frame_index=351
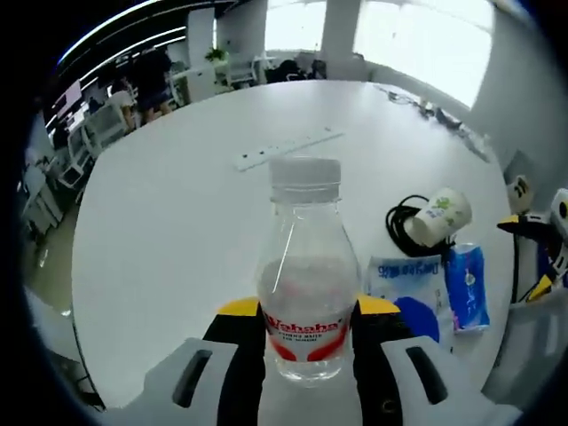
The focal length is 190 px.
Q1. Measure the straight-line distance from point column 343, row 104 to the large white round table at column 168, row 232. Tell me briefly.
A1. Looks like 0.682m.

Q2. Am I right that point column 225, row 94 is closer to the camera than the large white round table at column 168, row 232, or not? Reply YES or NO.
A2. NO

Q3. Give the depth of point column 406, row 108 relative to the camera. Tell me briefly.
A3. Approximately 0.751m.

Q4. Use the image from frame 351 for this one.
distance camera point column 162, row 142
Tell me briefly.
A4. About 0.391m from the camera.

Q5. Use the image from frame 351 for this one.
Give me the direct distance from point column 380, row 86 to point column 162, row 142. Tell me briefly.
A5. Estimated: 1.407m.

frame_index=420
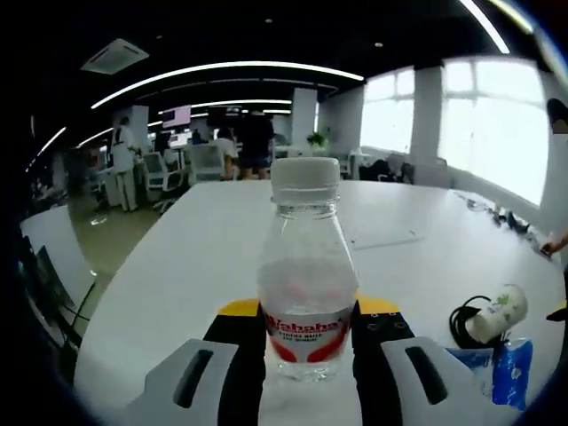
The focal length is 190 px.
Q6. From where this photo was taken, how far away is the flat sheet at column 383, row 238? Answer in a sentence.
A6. It's roughly 0.425m from the lens.

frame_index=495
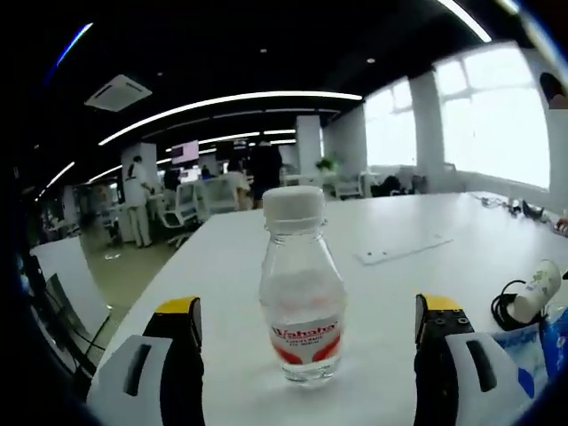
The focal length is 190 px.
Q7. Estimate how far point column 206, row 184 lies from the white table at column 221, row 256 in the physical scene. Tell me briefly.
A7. Close to 2.330m.

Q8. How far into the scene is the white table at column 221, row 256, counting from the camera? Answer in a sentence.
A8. I'd say 0.418m.

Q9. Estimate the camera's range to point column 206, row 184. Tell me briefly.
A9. 2.362m from the camera.

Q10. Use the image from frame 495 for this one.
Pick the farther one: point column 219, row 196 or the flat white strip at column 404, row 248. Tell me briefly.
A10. Point column 219, row 196.

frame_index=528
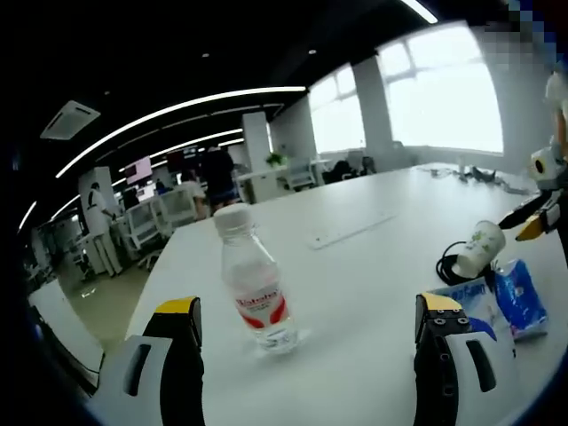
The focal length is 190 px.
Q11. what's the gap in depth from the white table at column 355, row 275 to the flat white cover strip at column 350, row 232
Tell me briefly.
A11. About 0.158m.

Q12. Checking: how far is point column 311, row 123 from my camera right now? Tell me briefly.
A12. 4.240m, roughly.

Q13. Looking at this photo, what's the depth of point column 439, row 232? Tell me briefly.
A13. Looks like 0.367m.

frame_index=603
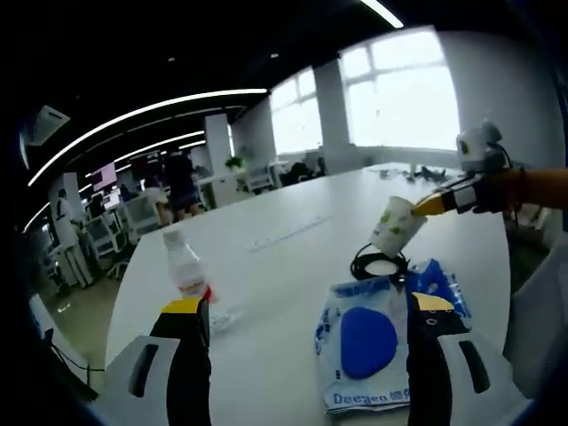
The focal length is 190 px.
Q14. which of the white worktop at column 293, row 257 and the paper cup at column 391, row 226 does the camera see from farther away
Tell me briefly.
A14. The white worktop, by depth.

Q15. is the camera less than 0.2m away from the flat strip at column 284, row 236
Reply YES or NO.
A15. NO

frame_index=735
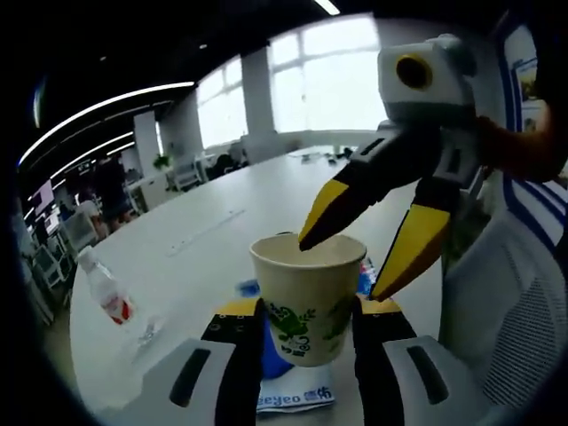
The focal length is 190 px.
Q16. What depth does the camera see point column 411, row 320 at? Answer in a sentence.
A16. It's 0.203m away.

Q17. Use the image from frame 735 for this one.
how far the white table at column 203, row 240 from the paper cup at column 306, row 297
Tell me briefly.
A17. Somewhere around 0.461m.

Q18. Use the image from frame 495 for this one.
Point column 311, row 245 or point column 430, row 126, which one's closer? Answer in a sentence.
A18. It's point column 311, row 245.

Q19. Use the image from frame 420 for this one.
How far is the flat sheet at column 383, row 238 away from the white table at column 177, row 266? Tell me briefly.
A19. Around 0.452m.

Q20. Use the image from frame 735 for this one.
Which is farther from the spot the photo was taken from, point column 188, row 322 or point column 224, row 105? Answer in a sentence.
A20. Point column 224, row 105 is the more distant one.

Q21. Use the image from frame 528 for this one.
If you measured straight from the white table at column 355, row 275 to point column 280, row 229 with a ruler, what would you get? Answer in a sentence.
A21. That's roughly 0.311m.

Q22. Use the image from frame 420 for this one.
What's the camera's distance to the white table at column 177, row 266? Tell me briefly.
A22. About 0.285m from the camera.

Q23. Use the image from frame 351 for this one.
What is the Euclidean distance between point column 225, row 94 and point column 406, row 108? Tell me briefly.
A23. Roughly 0.890m in a straight line.

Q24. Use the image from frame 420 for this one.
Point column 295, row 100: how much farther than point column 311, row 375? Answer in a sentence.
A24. Point column 295, row 100 sits 4.598m further back.

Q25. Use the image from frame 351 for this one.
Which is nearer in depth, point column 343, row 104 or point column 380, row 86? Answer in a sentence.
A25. Pretty sure it's point column 343, row 104.

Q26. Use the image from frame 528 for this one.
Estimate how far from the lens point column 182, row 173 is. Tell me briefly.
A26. Around 2.270m.

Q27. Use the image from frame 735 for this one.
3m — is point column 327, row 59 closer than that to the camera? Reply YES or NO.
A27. YES

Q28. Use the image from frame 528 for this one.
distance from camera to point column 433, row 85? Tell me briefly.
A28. Somewhere near 1.508m.

